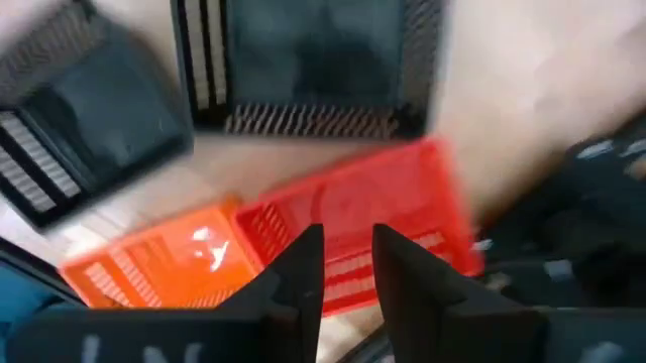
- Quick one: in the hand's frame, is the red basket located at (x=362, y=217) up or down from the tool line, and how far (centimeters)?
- The up/down offset of the red basket located at (x=362, y=217) from the tool axis, in the gripper's frame, is 7.2 cm down.
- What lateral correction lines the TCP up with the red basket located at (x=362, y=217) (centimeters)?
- Probably 2.4 cm to the right.
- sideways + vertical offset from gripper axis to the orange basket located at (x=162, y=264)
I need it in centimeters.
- Adjust 16.7 cm to the left and 13.4 cm down.
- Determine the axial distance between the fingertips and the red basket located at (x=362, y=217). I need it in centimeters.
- Estimated 15.6 cm.
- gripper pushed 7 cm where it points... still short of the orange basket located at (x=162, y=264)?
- yes
